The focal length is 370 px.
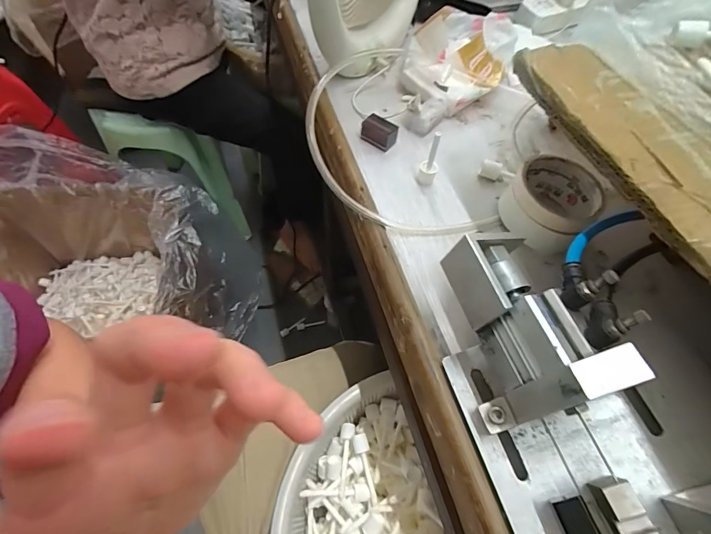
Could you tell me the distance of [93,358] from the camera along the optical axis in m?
0.104

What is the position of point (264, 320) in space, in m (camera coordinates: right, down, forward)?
(-0.269, 0.158, 1.094)

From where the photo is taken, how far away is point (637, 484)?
0.767ft

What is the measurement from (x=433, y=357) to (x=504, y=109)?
35.7 centimetres

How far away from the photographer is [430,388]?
298mm

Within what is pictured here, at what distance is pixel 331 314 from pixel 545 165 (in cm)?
74.4

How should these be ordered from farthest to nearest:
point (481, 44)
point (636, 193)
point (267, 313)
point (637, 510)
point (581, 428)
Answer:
1. point (267, 313)
2. point (481, 44)
3. point (581, 428)
4. point (636, 193)
5. point (637, 510)

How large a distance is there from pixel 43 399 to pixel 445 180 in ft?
1.281

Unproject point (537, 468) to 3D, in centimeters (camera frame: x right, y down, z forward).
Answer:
(12.4, 13.7, 25.2)

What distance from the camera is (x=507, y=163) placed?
0.439 metres

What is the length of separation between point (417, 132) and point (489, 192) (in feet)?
0.388

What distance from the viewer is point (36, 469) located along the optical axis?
0.109 meters

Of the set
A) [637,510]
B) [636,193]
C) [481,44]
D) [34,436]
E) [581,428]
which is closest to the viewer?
[34,436]

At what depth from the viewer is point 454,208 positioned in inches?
15.80

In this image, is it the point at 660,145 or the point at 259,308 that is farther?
the point at 259,308

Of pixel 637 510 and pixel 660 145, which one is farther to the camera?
pixel 660 145

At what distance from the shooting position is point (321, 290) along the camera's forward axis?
1.079 m

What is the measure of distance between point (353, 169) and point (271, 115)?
446 mm

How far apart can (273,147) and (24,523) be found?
780mm

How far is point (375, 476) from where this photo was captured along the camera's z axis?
43.4 centimetres

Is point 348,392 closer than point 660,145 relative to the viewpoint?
No

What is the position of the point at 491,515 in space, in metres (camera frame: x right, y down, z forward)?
(0.092, 0.168, 0.251)

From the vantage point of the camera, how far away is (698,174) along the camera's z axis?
233mm
